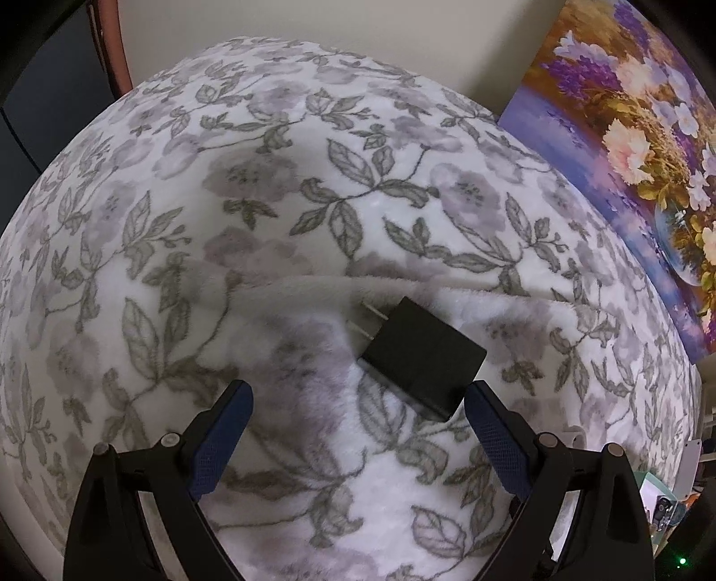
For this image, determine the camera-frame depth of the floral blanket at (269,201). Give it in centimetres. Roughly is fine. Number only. 17
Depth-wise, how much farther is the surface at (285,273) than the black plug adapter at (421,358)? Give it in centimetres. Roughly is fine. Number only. 3
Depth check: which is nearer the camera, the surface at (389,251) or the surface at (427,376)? surface at (427,376)
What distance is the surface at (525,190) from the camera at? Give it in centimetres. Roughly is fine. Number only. 21
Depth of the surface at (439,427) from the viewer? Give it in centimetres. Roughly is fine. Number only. 14
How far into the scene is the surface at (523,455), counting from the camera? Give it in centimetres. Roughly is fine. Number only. 6
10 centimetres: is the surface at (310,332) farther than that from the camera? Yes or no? yes
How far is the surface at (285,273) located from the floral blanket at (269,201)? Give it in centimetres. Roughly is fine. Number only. 6
